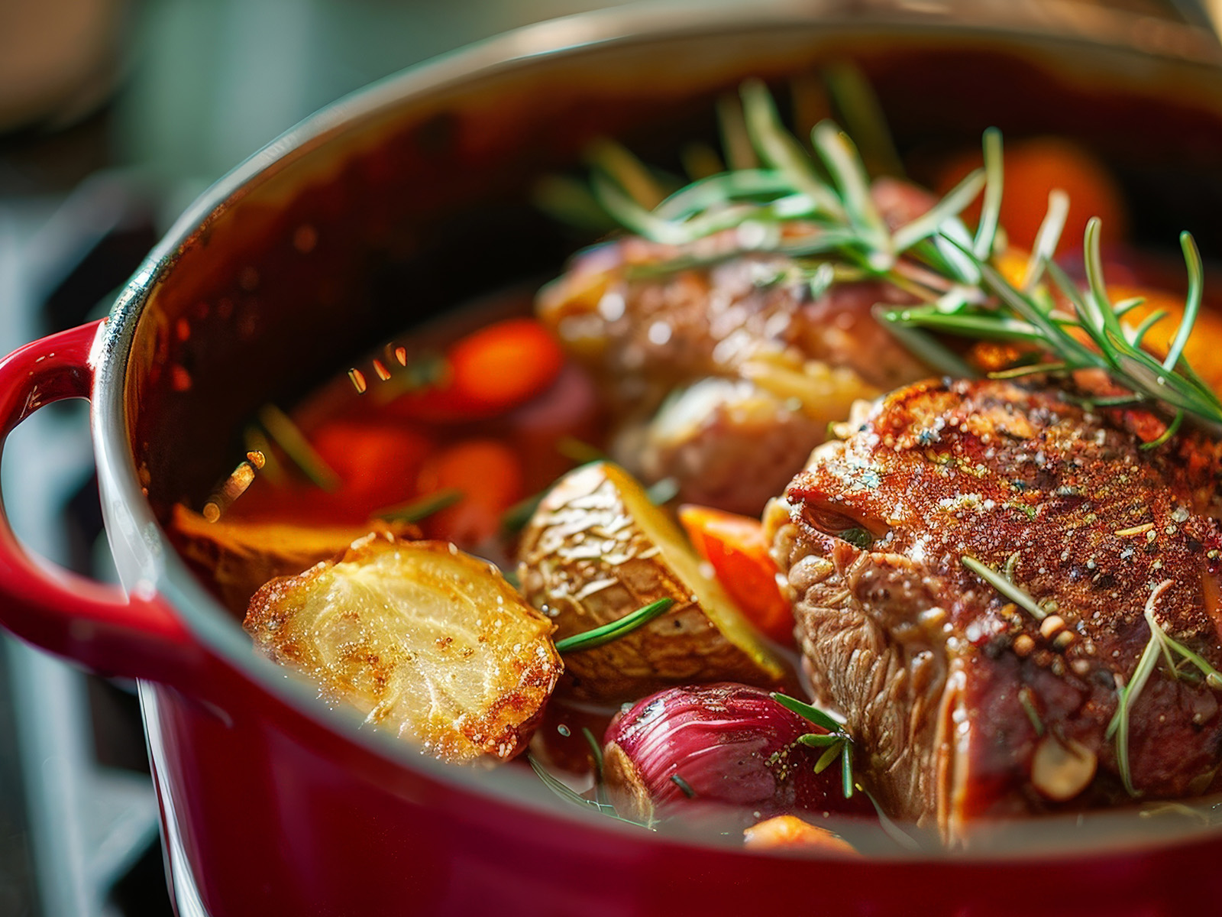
### Of the two, the rosemary sprig near (x=614, y=627) and the carrot slice near (x=490, y=373), which one is farther back?
A: the carrot slice B: the rosemary sprig
A

### Of the two, the potato with crispy edge near (x=415, y=645) and the spot at pixel (x=266, y=682), which one is farther back?
A: the spot at pixel (x=266, y=682) B: the potato with crispy edge near (x=415, y=645)
B

### Of the two, the red onion half near (x=718, y=756) and the spot at pixel (x=1059, y=356), which one is farther back?
A: the spot at pixel (x=1059, y=356) B: the red onion half near (x=718, y=756)
A

